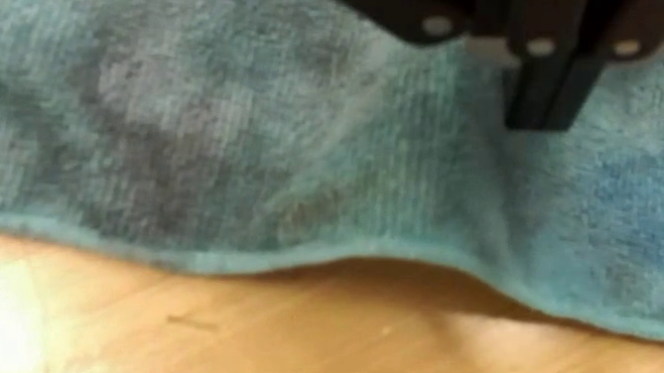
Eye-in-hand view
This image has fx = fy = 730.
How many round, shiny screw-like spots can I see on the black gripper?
There are three round, shiny spots on the gripper.
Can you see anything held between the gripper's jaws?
No, nothing visible
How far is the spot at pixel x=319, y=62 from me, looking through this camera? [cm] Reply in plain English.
Estimated at 17.9 cm.
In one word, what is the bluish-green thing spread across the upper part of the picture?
Towel
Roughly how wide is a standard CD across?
About 12 centimetres
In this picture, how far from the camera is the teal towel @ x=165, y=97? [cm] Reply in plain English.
It's about 17.6 cm away.
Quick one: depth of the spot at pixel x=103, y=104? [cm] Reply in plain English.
Maybe 17.5 cm.
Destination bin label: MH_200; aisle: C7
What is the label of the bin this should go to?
The destination bin is labelled MH_200.
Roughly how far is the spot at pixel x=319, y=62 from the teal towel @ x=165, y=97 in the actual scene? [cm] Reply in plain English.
Approximately 3.8 cm.
